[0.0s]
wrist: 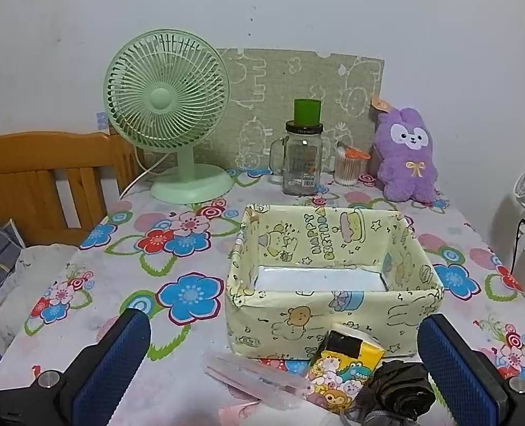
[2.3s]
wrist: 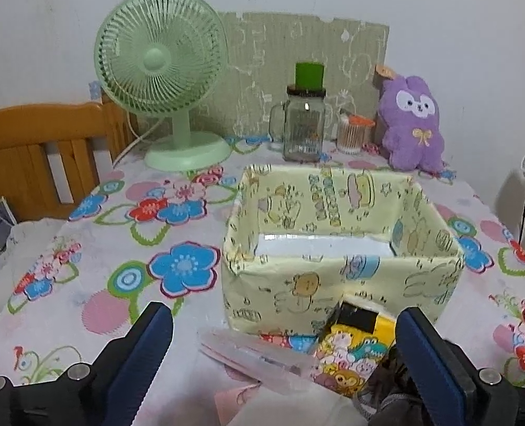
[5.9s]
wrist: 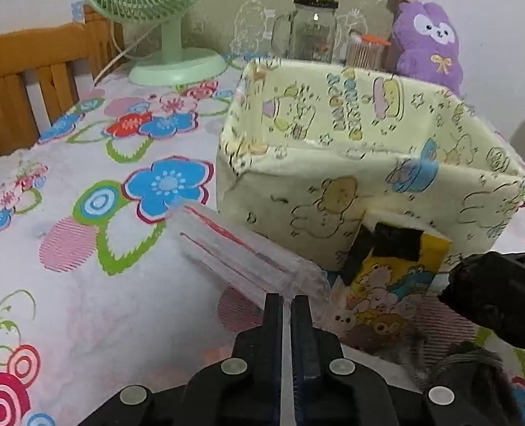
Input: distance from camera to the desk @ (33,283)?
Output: approx. 19.9 centimetres
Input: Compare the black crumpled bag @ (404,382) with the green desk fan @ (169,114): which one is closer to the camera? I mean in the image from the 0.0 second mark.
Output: the black crumpled bag
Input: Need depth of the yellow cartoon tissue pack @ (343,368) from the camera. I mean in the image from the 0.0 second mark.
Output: approx. 24.1 centimetres
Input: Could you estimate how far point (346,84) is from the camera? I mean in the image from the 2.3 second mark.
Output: approx. 65.2 centimetres
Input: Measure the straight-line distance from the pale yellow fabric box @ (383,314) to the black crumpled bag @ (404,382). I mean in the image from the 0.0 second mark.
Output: approx. 7.2 centimetres
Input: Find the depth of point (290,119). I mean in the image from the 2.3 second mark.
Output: approx. 56.8 centimetres
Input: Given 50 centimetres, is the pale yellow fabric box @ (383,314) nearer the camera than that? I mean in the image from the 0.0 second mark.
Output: yes
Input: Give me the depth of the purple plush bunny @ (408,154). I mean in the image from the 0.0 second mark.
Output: approx. 60.9 centimetres
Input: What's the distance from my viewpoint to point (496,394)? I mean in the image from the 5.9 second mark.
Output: approx. 10.2 centimetres
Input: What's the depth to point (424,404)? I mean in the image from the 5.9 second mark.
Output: approx. 6.0 centimetres
